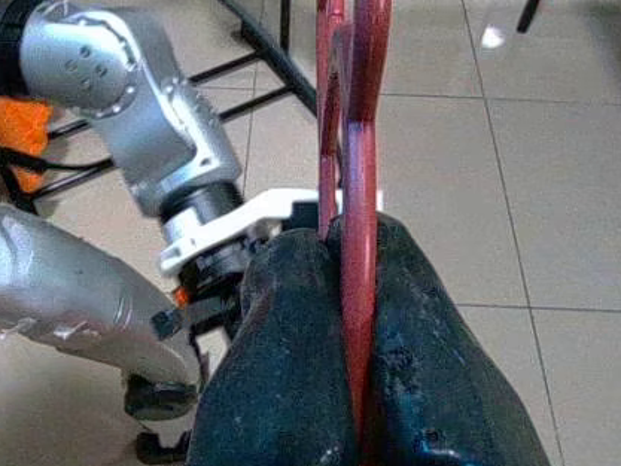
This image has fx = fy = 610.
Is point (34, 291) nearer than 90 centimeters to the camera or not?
yes
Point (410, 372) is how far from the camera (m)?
0.065 meters or so.
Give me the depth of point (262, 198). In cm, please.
29.9 centimeters.
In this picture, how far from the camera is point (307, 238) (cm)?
It's about 8.3 centimeters away.
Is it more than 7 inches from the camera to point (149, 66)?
yes
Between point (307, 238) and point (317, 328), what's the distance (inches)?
Roughly 0.7 inches in a straight line.
